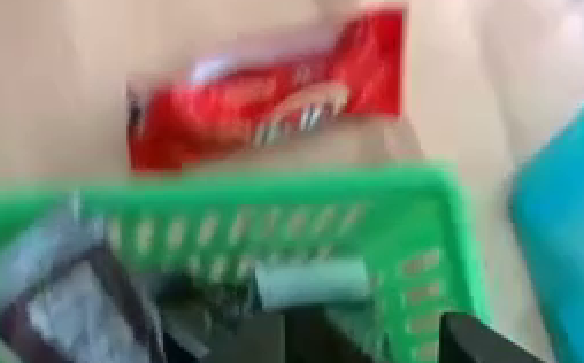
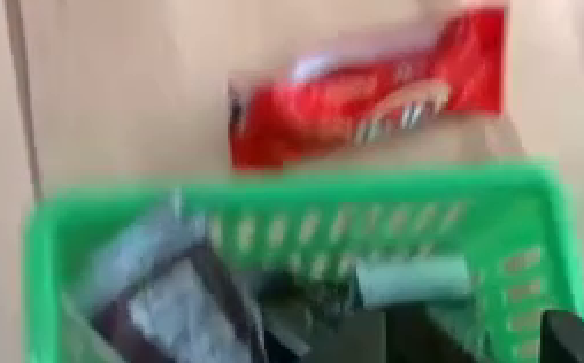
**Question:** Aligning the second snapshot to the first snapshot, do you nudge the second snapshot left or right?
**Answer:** Left.

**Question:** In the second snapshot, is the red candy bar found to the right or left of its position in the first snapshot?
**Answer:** Right.

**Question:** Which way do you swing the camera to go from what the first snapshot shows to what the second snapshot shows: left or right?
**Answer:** Left.

